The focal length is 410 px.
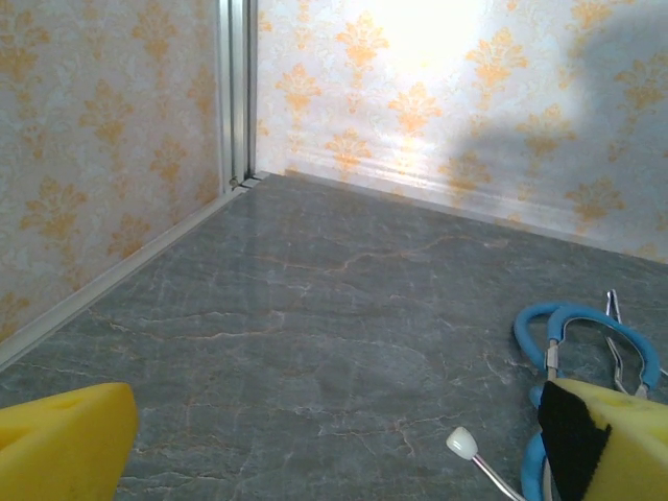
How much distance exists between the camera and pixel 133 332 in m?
0.26

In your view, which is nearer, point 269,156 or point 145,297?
point 145,297

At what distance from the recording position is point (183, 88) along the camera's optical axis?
43.2 cm

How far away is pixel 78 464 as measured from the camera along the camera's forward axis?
0.08m

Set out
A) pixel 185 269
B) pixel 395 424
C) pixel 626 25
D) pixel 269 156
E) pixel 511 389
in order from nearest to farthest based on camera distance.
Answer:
1. pixel 395 424
2. pixel 511 389
3. pixel 185 269
4. pixel 626 25
5. pixel 269 156

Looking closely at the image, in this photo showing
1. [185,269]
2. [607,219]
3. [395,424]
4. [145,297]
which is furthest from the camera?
[607,219]

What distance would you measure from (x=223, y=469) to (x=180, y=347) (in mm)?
88

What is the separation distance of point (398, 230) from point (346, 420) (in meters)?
0.23

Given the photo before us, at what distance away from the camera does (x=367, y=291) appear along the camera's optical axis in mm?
327

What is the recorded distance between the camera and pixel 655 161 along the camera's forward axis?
0.41m

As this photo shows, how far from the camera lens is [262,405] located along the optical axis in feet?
0.75

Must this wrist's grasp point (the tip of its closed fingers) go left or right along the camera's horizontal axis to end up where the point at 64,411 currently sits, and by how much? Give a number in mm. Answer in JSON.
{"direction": "left", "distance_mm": 52}

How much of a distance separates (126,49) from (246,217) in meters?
0.18

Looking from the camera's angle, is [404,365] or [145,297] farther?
[145,297]

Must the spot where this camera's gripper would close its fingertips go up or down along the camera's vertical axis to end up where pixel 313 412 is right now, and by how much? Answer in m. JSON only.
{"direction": "down", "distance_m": 0.055}

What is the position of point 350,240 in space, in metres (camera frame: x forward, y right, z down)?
(0.392, 0.020, -0.010)

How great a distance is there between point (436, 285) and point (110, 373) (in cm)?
24.6

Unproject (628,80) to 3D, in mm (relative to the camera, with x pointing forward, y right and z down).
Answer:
(390, 288, -164)

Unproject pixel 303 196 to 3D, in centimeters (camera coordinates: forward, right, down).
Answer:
(46.7, -2.9, -6.2)

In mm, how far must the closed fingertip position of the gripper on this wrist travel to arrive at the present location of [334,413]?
145

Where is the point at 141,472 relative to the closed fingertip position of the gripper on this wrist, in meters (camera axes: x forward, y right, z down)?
(0.096, -0.089, 0.068)

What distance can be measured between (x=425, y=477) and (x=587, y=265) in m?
0.30

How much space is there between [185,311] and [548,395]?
24.7 cm

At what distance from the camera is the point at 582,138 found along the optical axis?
16.69 inches

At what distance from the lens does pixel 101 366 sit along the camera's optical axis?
238 millimetres

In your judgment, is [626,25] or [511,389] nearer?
[511,389]

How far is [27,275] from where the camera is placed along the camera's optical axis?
31.4 centimetres
